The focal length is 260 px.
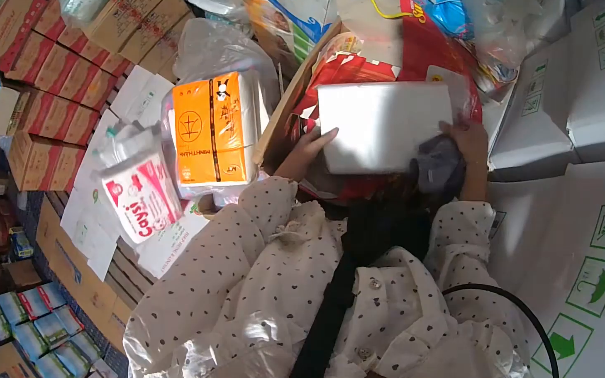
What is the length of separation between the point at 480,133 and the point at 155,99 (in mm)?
1756

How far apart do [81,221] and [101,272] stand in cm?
46.5

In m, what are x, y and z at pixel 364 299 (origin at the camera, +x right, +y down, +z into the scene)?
(0.058, 0.104, 0.221)

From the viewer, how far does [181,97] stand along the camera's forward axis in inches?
24.59

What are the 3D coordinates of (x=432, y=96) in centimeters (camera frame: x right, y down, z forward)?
(27.4, -19.4, 46.2)

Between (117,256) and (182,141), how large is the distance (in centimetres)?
144.2

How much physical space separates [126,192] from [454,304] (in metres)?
0.85

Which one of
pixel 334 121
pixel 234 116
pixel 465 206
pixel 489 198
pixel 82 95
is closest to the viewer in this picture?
pixel 465 206

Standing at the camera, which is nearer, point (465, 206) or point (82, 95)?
point (465, 206)

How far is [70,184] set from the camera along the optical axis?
1.46m

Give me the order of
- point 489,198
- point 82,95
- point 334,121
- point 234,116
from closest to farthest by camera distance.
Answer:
1. point 489,198
2. point 334,121
3. point 234,116
4. point 82,95

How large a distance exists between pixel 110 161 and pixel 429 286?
1803mm

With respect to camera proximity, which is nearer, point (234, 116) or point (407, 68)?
point (407, 68)

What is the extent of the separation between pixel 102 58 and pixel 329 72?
1769mm

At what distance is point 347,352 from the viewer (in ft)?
0.58

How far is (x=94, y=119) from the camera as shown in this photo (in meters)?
1.45

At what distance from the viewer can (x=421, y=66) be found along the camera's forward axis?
1.639 feet

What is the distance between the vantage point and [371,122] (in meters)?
0.49

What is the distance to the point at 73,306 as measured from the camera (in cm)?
149.4

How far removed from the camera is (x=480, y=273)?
25.9 centimetres

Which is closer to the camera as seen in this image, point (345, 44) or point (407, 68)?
point (407, 68)

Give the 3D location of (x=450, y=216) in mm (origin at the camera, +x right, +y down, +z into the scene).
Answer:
(240, 46, 364)

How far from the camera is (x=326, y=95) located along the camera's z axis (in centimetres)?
51.8
